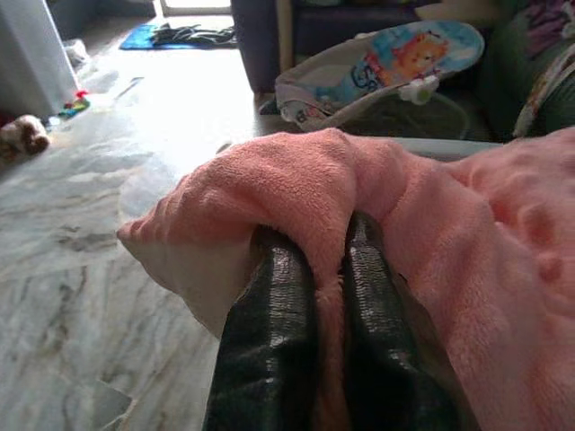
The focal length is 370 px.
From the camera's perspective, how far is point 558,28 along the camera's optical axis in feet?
3.20

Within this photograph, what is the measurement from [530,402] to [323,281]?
5.3 cm

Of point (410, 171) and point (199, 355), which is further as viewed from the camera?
point (199, 355)

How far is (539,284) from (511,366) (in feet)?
0.12

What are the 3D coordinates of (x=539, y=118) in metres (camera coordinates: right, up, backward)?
(0.674, 0.267, -0.982)

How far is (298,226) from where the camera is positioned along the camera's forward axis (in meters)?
0.08

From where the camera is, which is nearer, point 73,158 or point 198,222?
point 198,222

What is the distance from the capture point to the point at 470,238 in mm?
104

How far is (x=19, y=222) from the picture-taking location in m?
1.16

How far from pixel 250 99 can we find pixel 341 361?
5.379ft

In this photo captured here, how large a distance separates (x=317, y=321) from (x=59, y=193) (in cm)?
141.9

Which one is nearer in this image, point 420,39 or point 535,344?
point 535,344

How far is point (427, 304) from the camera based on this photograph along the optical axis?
0.285 ft

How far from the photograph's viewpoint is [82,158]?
135.9 cm

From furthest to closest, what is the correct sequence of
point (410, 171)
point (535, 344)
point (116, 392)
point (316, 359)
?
1. point (116, 392)
2. point (410, 171)
3. point (535, 344)
4. point (316, 359)

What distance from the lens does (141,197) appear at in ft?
3.98

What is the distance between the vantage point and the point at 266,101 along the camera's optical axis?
156.3cm

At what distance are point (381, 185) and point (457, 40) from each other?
4.339ft

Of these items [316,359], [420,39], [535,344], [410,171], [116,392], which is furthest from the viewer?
[420,39]

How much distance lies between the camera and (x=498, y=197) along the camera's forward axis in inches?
5.89

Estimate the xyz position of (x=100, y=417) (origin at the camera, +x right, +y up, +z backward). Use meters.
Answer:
(-0.410, -0.431, -0.782)

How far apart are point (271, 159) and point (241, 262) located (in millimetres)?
30

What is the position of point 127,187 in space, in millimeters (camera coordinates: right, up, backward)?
(-561, 102, -1247)
